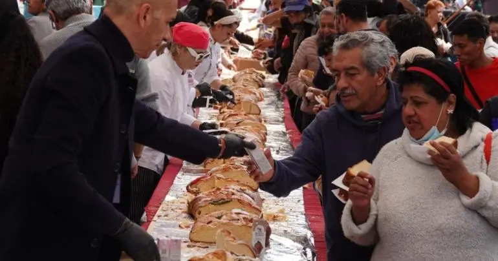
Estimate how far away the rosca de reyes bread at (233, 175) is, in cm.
478.5
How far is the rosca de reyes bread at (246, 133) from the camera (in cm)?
617.6
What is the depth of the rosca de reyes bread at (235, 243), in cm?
351.3
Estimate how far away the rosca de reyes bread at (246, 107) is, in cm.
744.5
